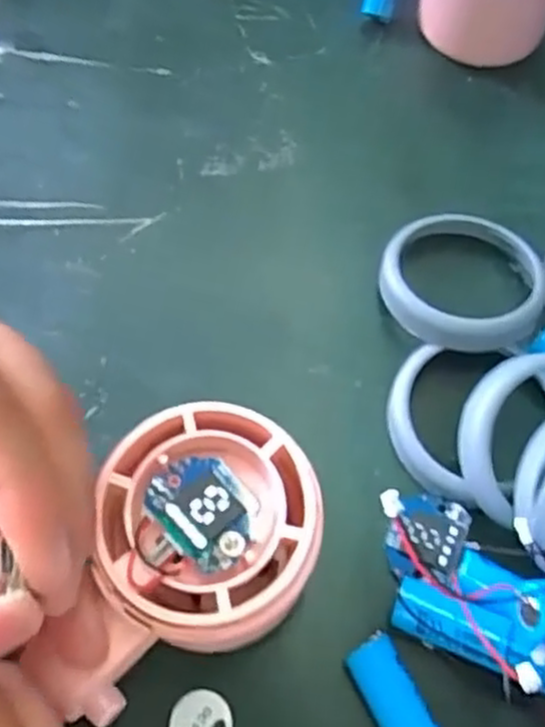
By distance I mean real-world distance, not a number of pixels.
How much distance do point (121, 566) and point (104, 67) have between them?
223 millimetres

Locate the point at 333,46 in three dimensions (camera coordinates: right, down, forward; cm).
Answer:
(2.7, -14.1, 31.8)

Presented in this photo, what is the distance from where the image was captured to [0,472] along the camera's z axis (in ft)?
0.503

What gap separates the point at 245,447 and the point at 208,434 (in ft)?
0.033

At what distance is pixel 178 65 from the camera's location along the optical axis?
31.3 centimetres

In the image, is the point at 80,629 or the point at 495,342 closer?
the point at 80,629

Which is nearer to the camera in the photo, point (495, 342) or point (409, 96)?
point (495, 342)

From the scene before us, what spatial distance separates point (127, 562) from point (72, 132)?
0.191 metres

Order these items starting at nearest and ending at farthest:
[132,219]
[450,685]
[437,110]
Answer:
[450,685], [132,219], [437,110]

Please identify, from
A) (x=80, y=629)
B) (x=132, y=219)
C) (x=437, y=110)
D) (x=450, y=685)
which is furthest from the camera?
(x=437, y=110)

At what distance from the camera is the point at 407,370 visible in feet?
0.804

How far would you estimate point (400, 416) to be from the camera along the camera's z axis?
0.793 ft

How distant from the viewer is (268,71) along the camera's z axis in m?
0.313

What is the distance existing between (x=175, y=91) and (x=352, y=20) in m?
0.087

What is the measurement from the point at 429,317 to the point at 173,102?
0.145 metres

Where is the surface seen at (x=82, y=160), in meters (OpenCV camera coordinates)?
(-0.076, -0.081, 0.293)

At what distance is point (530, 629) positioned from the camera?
0.632 ft

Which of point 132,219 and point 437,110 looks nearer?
point 132,219

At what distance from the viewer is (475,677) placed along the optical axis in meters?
0.223

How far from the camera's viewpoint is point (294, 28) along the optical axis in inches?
12.77

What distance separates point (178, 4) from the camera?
331mm

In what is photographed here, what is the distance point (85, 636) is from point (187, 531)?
0.032 metres

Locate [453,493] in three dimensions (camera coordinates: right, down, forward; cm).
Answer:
(5.7, 4.0, 23.2)
